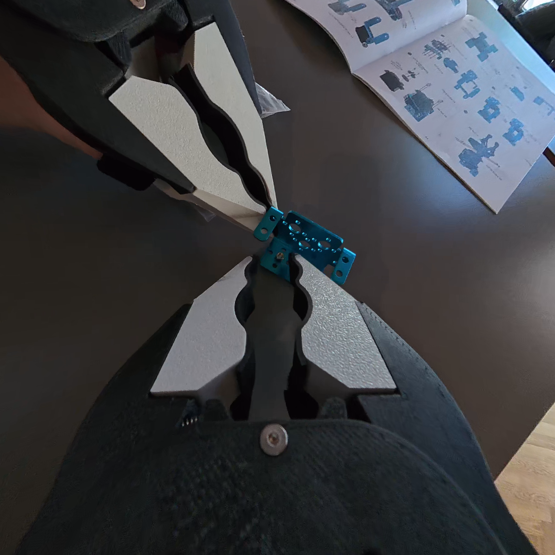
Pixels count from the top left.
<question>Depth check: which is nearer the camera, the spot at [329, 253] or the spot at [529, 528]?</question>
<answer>The spot at [329, 253]</answer>
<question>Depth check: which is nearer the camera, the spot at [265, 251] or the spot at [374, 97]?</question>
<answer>The spot at [265, 251]</answer>
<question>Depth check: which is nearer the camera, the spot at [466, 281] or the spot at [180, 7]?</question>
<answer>The spot at [180, 7]</answer>
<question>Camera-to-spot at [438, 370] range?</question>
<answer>6.8 inches</answer>
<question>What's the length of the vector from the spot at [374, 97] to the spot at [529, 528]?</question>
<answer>81.3 inches</answer>
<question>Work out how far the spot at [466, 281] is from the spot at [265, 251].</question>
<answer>7.0 inches</answer>
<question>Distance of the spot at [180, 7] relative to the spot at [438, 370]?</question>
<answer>9.8 inches</answer>
